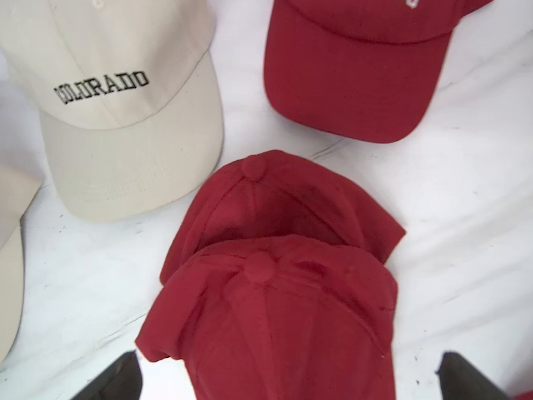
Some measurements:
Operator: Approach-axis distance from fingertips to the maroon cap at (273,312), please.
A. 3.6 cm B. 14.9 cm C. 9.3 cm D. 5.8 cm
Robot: D
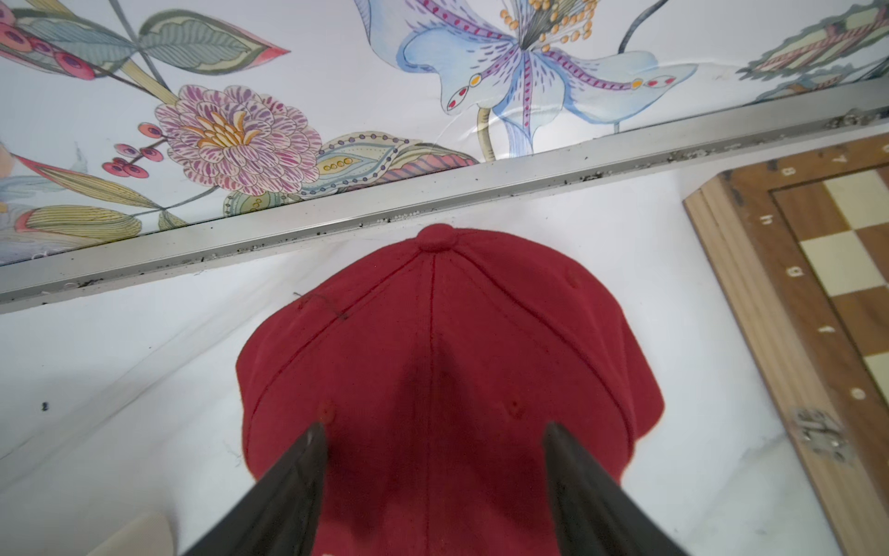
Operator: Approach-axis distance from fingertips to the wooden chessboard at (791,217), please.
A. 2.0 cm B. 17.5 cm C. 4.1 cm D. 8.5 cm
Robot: D
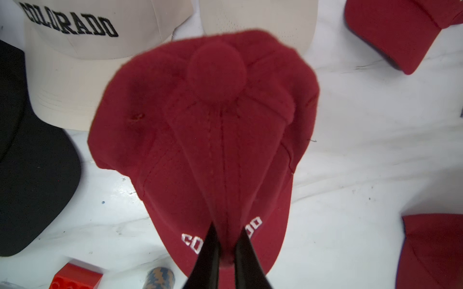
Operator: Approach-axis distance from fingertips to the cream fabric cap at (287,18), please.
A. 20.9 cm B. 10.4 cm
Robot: A
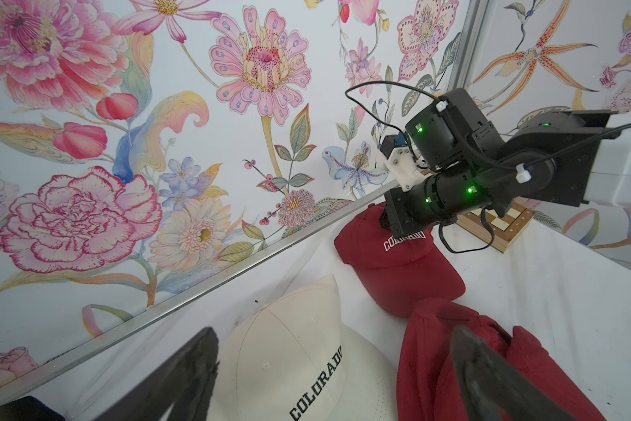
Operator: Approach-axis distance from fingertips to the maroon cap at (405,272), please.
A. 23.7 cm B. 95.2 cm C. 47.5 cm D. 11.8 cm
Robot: A
